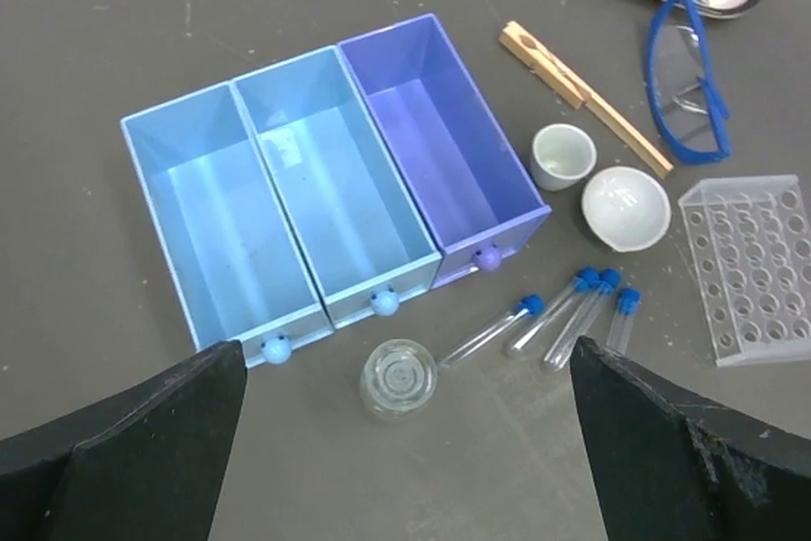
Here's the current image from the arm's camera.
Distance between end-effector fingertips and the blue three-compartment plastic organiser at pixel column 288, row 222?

My estimate: 23 cm.

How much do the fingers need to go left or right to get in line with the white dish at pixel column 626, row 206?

That's 16 cm to the right.

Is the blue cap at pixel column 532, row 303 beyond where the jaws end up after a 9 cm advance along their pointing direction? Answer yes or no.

Yes.

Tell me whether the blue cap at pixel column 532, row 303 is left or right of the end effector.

The answer is right.

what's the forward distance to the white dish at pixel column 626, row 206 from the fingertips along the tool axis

Looks like 24 cm.

